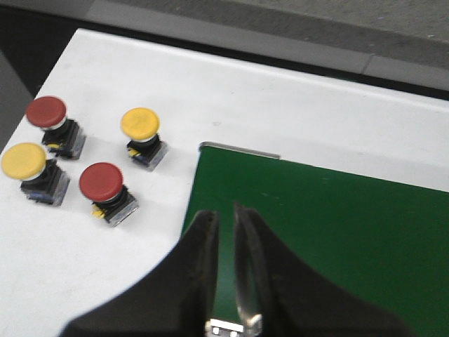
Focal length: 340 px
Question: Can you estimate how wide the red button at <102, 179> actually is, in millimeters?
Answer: 37mm

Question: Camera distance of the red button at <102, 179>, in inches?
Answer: 12.2in

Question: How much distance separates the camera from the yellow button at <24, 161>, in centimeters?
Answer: 31.2cm

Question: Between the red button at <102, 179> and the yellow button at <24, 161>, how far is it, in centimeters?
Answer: 7.2cm

